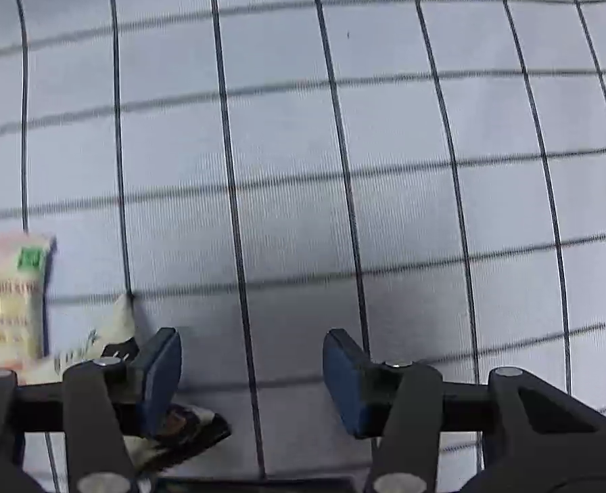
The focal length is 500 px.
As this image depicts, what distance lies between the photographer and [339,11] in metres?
0.18

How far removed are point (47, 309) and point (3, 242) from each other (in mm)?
31

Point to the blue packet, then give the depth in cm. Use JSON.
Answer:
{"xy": [114, 328], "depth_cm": 17.1}

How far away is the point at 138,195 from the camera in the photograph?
0.580 feet

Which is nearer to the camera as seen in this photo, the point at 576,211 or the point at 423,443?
the point at 423,443

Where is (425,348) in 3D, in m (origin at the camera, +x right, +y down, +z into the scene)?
(0.045, 0.037, 0.178)

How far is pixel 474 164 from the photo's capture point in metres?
0.18

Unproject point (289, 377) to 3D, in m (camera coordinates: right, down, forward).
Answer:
(-0.004, 0.046, 0.175)

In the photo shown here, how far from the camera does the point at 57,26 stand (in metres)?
0.18

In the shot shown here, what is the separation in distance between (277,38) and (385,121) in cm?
5.2

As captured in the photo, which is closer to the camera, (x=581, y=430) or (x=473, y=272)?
(x=581, y=430)

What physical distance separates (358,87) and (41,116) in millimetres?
125

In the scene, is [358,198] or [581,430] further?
[358,198]

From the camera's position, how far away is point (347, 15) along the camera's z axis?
185mm

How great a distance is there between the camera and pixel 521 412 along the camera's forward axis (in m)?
0.08

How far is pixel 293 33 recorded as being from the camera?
7.21 inches

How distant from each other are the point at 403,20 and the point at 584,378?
0.16m

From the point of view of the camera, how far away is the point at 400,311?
0.18 metres
